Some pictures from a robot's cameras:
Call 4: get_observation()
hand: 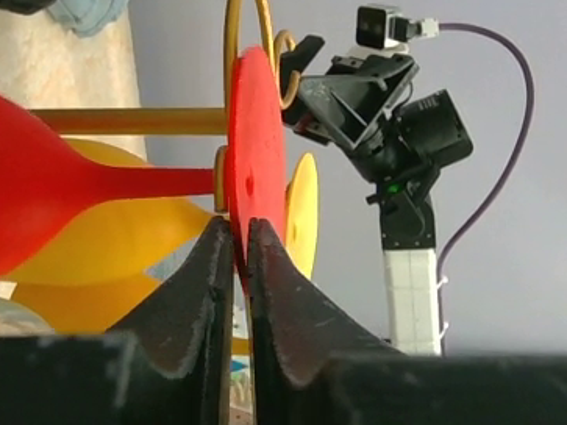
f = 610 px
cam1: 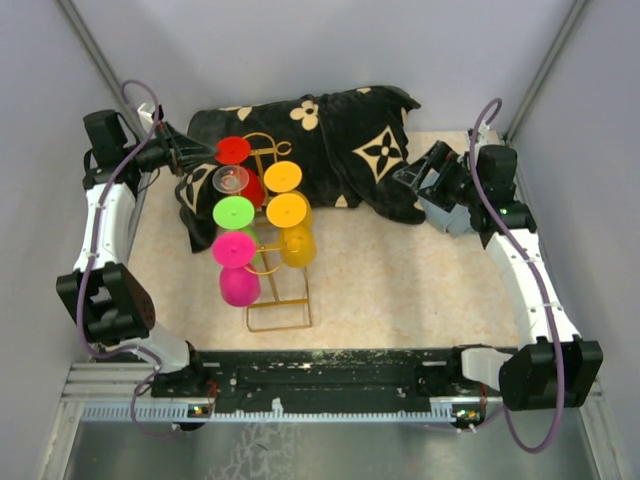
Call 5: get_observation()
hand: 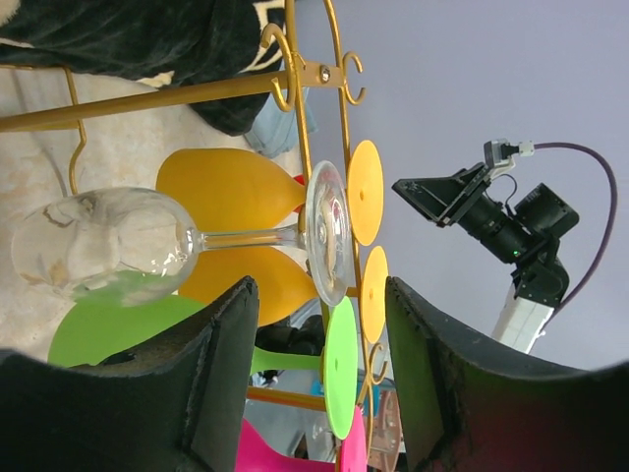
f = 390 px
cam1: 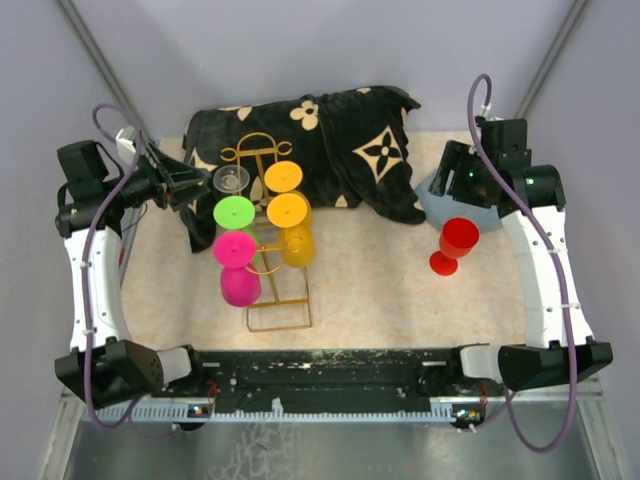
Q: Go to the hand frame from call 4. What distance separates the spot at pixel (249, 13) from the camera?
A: about 93.2 cm
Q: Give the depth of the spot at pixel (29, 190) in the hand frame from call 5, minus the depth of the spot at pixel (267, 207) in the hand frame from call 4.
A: 21.1 cm
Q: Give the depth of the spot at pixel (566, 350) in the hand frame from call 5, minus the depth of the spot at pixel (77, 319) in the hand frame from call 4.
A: 55.8 cm
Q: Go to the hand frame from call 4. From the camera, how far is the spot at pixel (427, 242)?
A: about 66.6 cm
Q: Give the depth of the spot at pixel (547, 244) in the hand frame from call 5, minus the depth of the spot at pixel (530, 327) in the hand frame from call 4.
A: -55.4 cm
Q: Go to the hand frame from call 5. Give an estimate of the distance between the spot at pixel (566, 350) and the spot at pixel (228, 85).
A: about 97.9 cm
